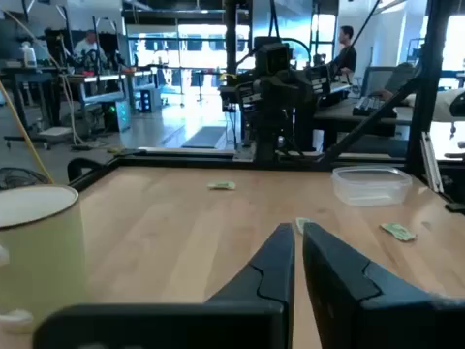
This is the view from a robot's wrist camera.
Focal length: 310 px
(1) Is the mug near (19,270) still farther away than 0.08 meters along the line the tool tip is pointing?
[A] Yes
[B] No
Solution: A
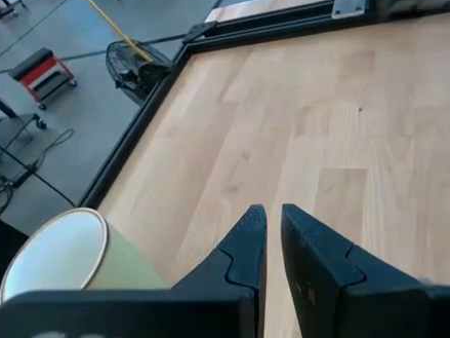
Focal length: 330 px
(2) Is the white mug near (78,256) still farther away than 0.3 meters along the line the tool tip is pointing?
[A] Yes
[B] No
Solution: B
